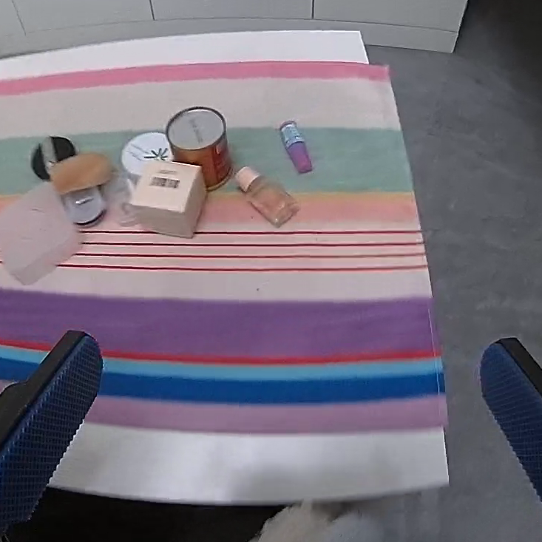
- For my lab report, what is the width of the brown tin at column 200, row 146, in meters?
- Close to 0.051 m.
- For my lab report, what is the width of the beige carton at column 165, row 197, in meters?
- Close to 0.065 m.
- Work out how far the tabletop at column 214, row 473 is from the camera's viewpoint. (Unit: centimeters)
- Estimated at 29.5 cm.
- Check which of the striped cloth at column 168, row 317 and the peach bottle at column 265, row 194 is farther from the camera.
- That would be the peach bottle.
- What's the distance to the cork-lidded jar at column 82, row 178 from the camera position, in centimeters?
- Somewhere near 40.3 cm.
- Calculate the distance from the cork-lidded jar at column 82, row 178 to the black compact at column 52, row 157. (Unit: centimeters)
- They're about 7.1 cm apart.
